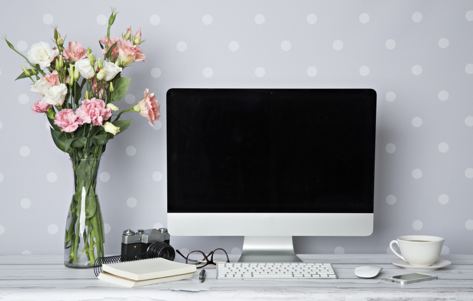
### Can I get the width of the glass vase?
Somewhere near 0.09 m.

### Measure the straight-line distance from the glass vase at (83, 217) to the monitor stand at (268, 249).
It comes to 0.47 m.

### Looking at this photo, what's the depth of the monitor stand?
Roughly 1.68 m.

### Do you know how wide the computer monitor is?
roughly 0.52 m

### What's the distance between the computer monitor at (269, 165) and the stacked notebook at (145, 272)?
Estimated: 0.41 m.

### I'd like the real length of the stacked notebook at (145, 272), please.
My estimate is 0.22 m.

